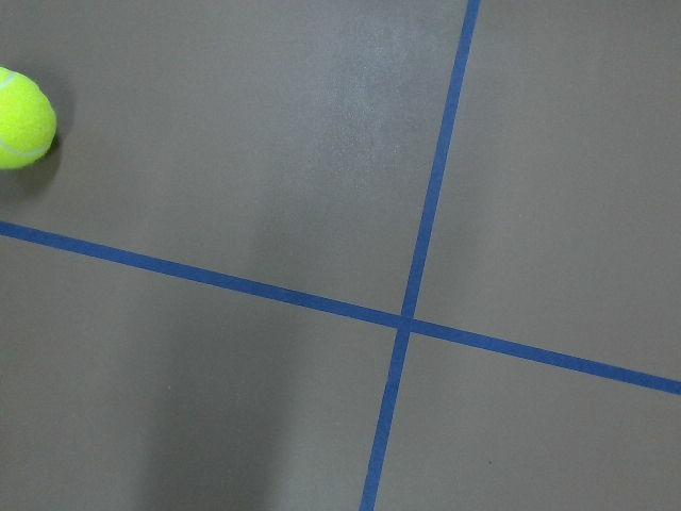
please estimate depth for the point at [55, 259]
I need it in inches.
About 14.3 in.

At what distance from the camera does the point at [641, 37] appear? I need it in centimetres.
About 42.2 cm.

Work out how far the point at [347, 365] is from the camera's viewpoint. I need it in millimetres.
About 364 mm.

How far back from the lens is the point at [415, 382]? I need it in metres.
About 0.365 m.

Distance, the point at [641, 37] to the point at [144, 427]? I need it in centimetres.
About 51.1 cm.

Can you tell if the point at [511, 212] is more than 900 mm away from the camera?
No.

